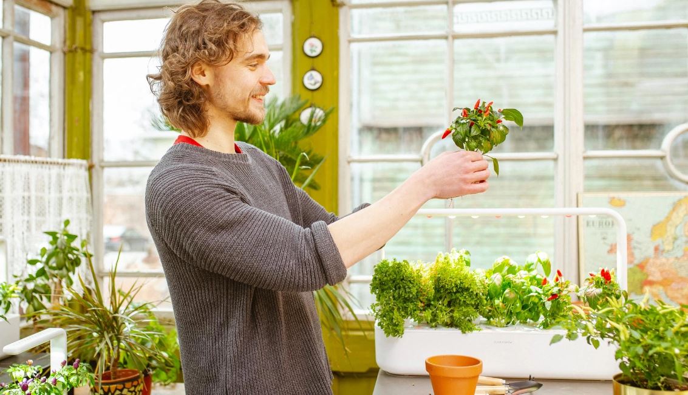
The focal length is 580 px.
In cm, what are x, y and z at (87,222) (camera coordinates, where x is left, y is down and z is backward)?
(145, 14, -331)

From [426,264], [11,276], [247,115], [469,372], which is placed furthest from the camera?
[11,276]

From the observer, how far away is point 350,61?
3188 mm

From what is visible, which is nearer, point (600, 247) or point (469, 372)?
point (469, 372)

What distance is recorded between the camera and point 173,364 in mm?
2830

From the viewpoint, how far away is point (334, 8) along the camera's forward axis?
3.14 meters

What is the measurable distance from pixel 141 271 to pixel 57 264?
68 centimetres

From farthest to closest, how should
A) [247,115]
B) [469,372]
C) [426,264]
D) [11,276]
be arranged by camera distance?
1. [11,276]
2. [426,264]
3. [247,115]
4. [469,372]

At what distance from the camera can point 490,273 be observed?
1528 millimetres

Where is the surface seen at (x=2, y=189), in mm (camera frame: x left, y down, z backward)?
(1640, -36, -2805)

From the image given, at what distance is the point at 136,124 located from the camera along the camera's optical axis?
3.47 meters

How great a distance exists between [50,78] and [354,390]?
2.49m

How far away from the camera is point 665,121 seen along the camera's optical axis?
2914mm

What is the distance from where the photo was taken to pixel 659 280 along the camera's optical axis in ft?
9.23

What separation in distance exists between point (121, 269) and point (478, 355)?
8.64 ft

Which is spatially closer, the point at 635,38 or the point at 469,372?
the point at 469,372

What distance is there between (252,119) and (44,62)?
2.71m

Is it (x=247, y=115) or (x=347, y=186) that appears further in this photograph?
(x=347, y=186)

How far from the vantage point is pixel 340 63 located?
315cm

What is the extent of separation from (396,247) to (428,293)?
1731 millimetres

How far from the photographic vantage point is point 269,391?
1.12 m

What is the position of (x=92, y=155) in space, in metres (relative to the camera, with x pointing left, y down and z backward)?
(1.50, -0.25, -3.49)

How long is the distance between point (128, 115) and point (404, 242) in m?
1.80
